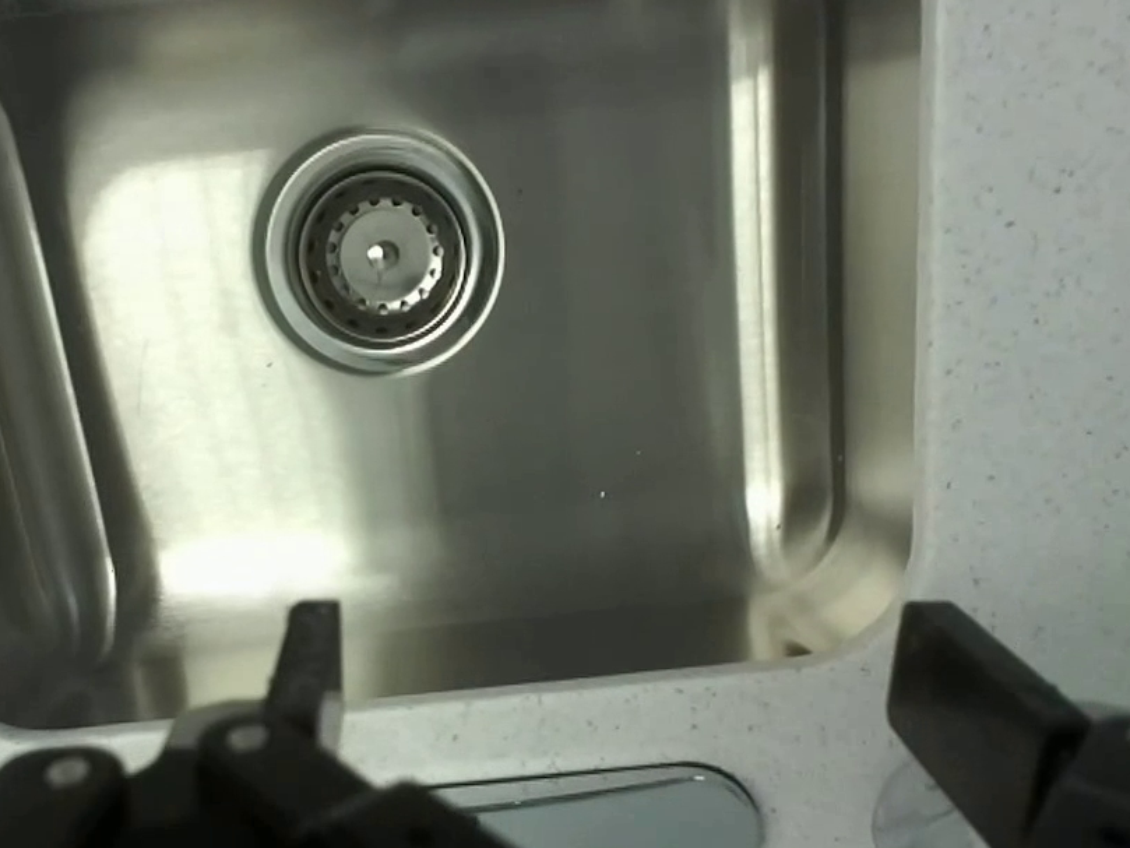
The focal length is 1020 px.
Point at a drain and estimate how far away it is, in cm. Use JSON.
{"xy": [383, 242], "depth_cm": 51.0}
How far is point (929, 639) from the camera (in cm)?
14.7
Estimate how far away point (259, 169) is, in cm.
49.1
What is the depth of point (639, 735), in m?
0.392
